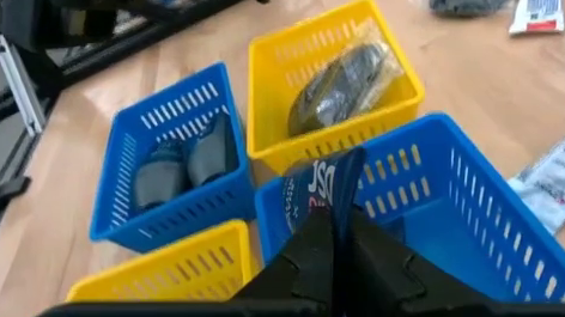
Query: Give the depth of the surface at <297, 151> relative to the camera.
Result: ~23.8 cm.
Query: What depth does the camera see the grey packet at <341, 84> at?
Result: ~28.2 cm.
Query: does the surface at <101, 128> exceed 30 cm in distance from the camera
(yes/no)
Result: Yes.
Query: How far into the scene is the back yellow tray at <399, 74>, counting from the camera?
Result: ~23.6 cm.
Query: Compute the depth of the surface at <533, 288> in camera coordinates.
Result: ~15.8 cm.
